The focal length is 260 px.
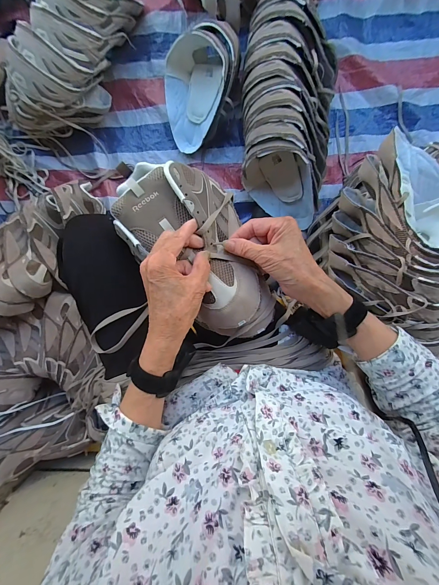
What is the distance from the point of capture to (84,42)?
624 millimetres

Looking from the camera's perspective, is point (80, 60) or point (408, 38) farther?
point (408, 38)

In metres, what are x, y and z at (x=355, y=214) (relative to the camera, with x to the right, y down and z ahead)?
(0.275, -0.157, 0.526)

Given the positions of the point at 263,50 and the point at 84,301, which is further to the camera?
the point at 263,50

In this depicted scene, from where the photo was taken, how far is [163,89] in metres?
0.736

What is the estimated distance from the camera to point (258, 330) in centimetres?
35.2

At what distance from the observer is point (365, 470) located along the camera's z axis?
0.211 m

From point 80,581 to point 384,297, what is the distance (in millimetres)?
587

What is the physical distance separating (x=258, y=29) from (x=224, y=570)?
0.965m

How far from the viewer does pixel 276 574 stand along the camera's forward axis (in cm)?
15.2

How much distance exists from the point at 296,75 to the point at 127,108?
498mm

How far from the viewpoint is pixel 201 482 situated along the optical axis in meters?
0.218

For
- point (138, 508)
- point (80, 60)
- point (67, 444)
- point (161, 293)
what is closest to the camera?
point (138, 508)

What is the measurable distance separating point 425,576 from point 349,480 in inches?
2.36

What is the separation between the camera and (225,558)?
167 millimetres

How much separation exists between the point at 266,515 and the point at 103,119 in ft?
3.234

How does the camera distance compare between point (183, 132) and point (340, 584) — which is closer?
point (340, 584)

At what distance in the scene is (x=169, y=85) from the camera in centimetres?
72.0

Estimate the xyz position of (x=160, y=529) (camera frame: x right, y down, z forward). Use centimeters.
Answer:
(-4.5, 18.1, 19.8)

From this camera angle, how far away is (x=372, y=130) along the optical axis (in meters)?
0.763

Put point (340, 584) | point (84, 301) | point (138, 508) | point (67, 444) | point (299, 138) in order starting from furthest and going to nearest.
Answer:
1. point (67, 444)
2. point (299, 138)
3. point (84, 301)
4. point (138, 508)
5. point (340, 584)

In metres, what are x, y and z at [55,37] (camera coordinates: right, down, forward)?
(-0.386, -0.601, 0.612)

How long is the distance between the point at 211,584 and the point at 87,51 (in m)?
0.960
